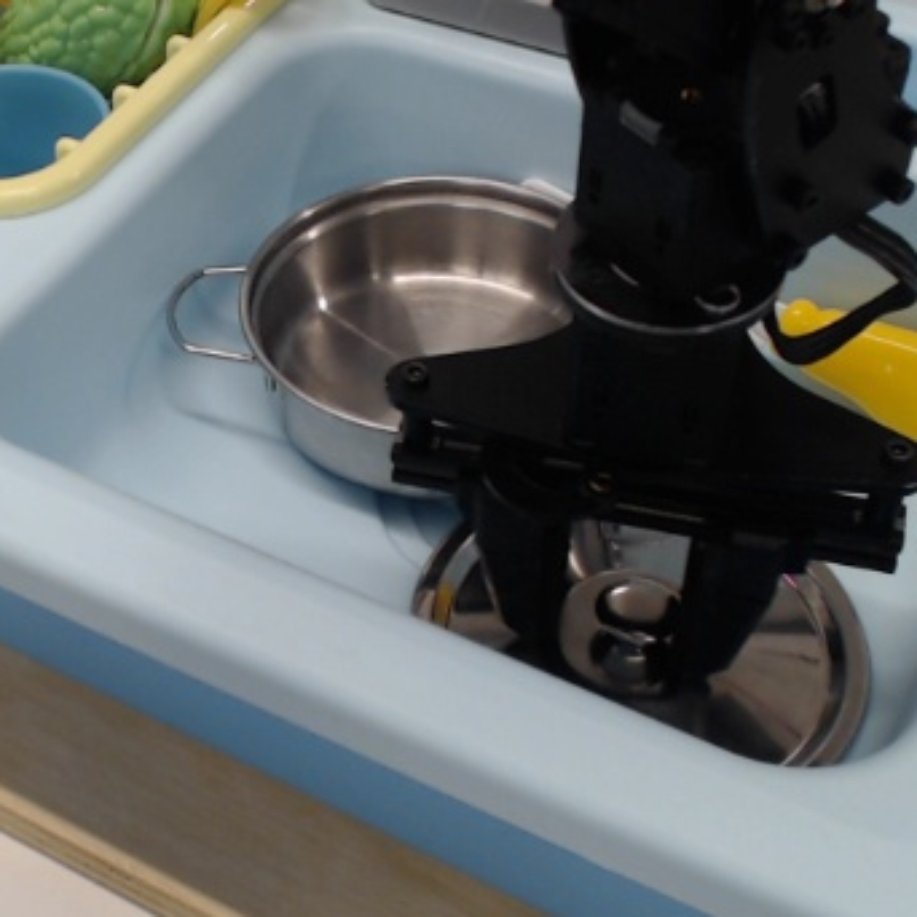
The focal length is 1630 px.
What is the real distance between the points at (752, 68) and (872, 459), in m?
0.108
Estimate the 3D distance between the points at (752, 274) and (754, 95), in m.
0.054
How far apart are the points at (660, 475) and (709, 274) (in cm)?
5.3
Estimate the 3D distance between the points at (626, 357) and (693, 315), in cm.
2.1
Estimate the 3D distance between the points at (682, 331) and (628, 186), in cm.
2.6
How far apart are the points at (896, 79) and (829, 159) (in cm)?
2.3
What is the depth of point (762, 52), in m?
0.220
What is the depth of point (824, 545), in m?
0.319
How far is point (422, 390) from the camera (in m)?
0.322
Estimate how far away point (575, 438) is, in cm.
30.6
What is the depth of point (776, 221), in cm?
25.0
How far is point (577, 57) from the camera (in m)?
0.265
